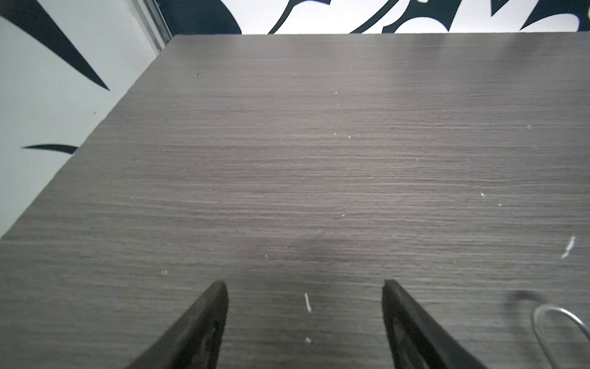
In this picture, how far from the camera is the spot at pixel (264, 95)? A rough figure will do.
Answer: 26 cm.
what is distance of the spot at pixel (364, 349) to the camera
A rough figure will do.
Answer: 12 cm.
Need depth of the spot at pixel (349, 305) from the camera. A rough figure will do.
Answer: 13 cm.
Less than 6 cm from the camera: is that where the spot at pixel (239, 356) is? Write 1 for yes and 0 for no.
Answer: 0
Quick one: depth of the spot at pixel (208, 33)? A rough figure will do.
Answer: 41 cm.
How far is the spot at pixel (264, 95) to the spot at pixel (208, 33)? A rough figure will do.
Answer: 26 cm.
